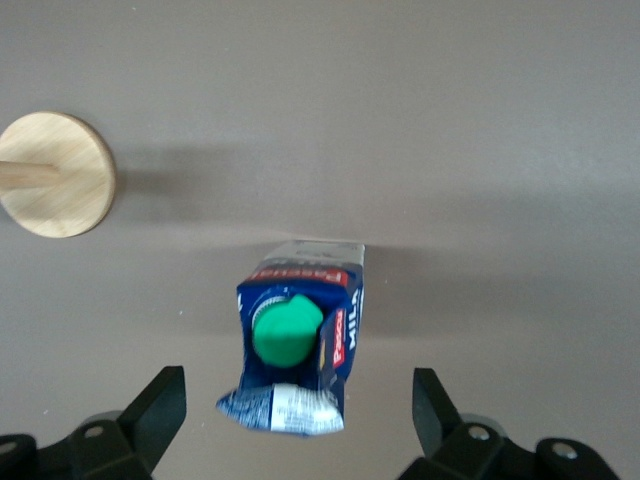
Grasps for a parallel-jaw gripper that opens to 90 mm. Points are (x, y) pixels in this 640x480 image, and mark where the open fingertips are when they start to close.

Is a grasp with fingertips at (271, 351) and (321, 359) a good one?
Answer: No

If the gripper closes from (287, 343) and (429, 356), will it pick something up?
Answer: No

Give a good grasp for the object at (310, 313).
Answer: [[232, 328], [363, 349]]

